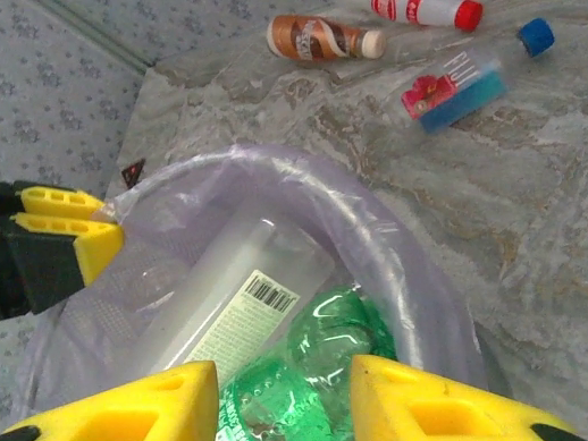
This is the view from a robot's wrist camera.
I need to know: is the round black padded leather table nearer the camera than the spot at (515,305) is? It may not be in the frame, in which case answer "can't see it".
can't see it

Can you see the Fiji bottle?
yes

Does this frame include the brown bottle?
yes

